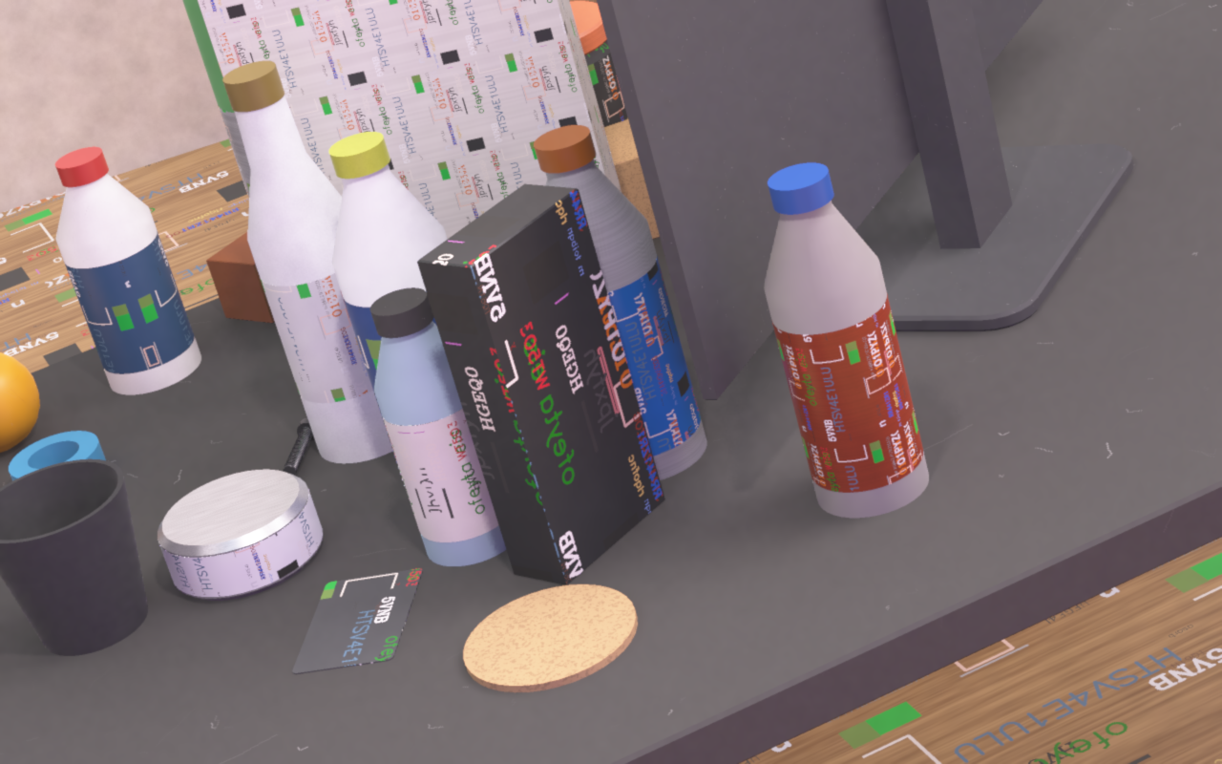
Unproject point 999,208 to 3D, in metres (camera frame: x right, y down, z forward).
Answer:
(0.227, -0.101, 1.681)

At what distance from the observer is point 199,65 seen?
399.0 centimetres

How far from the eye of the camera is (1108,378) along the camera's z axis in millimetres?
1504

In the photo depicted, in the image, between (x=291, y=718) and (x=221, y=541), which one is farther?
(x=221, y=541)

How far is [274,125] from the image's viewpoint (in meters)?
1.563

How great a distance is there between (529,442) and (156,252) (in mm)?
444

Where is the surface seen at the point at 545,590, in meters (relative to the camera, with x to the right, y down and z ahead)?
(-0.033, 0.105, 1.447)

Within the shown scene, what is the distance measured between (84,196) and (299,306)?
0.752 feet

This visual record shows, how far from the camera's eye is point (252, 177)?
158.2 centimetres

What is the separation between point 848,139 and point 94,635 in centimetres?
48.4

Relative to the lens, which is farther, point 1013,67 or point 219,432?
point 1013,67

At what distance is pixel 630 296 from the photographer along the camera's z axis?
1.484m

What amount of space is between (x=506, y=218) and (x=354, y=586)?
22.5cm

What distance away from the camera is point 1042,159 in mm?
1744

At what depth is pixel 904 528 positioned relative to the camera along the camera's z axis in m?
1.421

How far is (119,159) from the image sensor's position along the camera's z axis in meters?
4.016

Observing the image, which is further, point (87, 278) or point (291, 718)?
point (87, 278)
